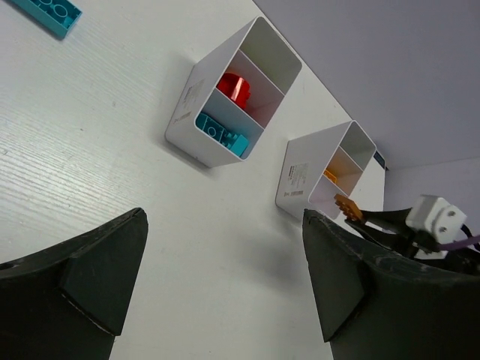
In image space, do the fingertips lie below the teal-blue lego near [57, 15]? Yes
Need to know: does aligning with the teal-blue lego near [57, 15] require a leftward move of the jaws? Yes
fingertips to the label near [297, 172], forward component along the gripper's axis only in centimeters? 26.8 cm
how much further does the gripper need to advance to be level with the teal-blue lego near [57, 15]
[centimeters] 24.5 cm
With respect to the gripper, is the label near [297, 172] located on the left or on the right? Right
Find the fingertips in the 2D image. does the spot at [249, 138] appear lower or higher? Higher
